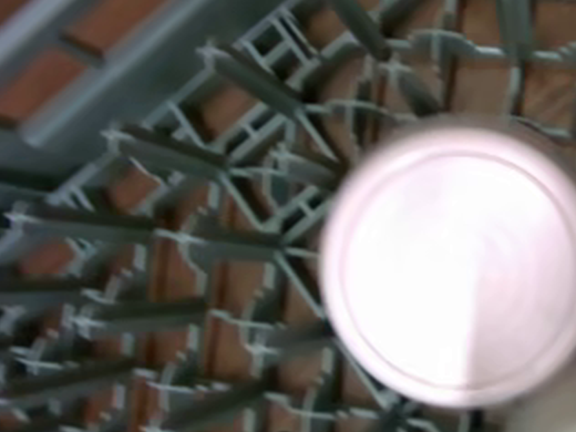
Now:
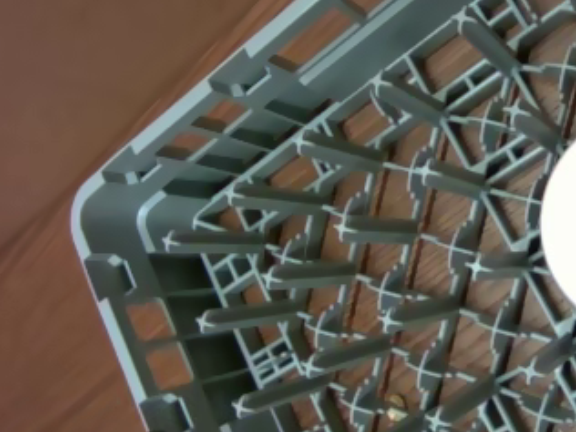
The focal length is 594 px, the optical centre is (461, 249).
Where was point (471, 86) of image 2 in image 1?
[251, 133]
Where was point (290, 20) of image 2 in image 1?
out of view
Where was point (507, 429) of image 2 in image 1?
out of view
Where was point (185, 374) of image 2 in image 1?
out of view
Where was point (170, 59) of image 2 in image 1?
out of view
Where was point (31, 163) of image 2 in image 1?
out of view
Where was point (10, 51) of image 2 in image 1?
out of view
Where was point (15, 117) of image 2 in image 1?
out of view
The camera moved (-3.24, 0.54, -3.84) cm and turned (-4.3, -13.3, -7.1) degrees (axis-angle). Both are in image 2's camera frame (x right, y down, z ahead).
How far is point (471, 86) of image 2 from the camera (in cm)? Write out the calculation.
In image 1: (251, 133)
Lens distortion: small
Corrected for the turn = (251, 133) rotated by (4.3, 13.3, 7.1) degrees = (412, 77)
Parallax in x = 412 − 471 = -59 px
Pixels from centre = 412 − 461 = -49 px
Depth = (focal length × move right − pixels from centre × move ahead) / parallax = (594 × (-3.24) − (-49) × (-3.84)) / (-59) = (-1924.56 − 188.16) / (-59) = -2112.72 / (-59) = 35.8 cm
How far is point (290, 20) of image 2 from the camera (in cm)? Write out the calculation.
In image 1: out of view, so can't triangulate
Depth ≈ 30.1 cm
